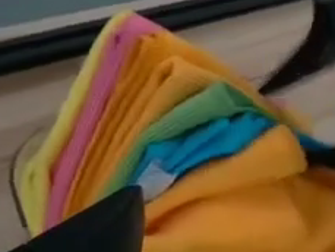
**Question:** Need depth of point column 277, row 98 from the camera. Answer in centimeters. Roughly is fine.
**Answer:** 45 centimeters

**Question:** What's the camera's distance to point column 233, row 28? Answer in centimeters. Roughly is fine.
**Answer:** 47 centimeters

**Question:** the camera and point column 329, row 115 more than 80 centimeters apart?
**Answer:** no

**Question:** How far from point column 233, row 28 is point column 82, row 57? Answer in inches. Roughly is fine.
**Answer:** 6 inches

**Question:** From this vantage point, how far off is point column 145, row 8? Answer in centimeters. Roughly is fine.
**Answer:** 43 centimeters

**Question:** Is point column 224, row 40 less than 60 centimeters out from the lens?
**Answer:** yes

